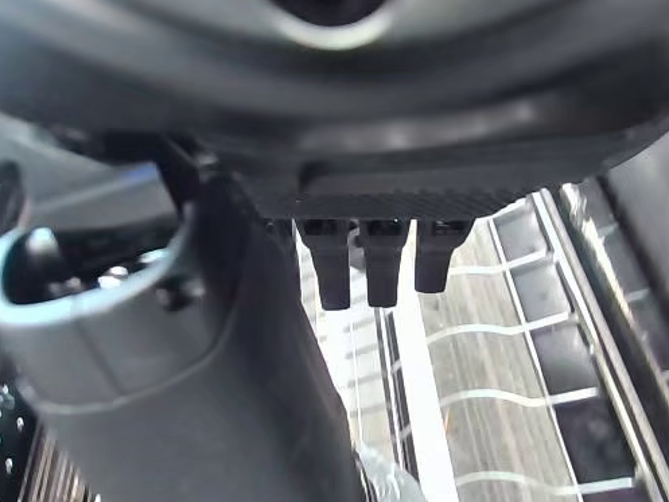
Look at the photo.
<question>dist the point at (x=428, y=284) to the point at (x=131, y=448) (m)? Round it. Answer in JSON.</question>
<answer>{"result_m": 0.12}</answer>
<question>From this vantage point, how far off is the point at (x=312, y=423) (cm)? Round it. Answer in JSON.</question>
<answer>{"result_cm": 7}</answer>
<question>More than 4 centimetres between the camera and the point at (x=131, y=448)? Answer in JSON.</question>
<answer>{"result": true}</answer>
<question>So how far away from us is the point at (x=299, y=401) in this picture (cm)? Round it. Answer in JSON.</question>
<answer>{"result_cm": 7}</answer>
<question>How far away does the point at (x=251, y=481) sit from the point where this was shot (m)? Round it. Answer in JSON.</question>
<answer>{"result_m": 0.07}</answer>
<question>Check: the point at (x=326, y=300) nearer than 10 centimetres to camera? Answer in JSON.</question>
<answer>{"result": false}</answer>
